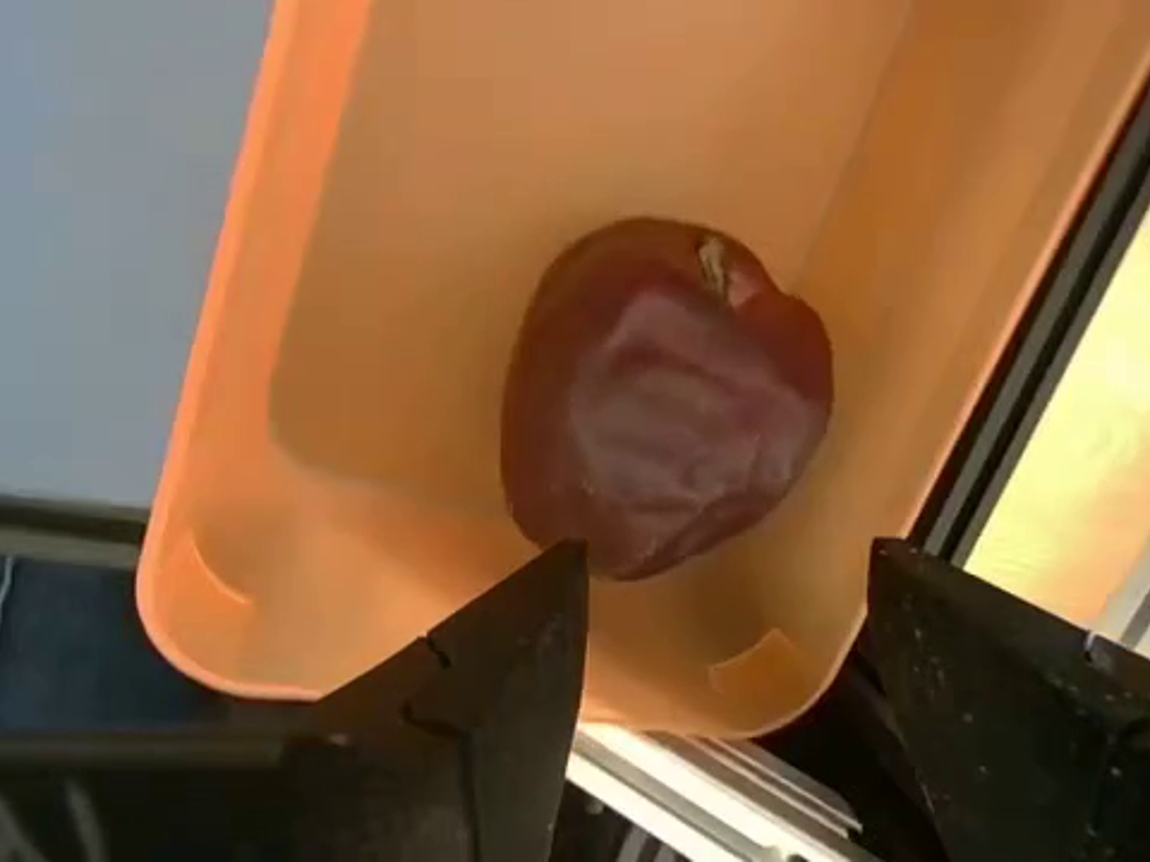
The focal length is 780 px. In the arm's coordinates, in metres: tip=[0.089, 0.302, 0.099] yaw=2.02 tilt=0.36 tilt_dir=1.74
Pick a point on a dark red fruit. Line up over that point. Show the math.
Dark red fruit: at (672, 372)
Where the gripper would land: (630, 443)
Error right in the image ~ 0.009 m
Error up in the image ~ 0.012 m
Image right, in the arm's axes = (cos(yaw), sin(yaw)) = (cos(2.02), sin(2.02)) = (-0.434, 0.901)
Image up, in the arm's axes = (-sin(yaw), cos(yaw)) = (-0.901, -0.434)
Move = error right * image right + error up * image up = 0.009 * (-0.434, 0.901) + 0.012 * (-0.901, -0.434) = (-0.015, 0.003) m
New position = tip + move = (0.089, 0.302) + (-0.015, 0.003) = (0.074, 0.305) m
Length of the move = sqrt((-0.015)**2 + 0.003**2) = 0.015 m
Lined up before moving (within 0.02 m)? 0.015 < 0.02, so yes
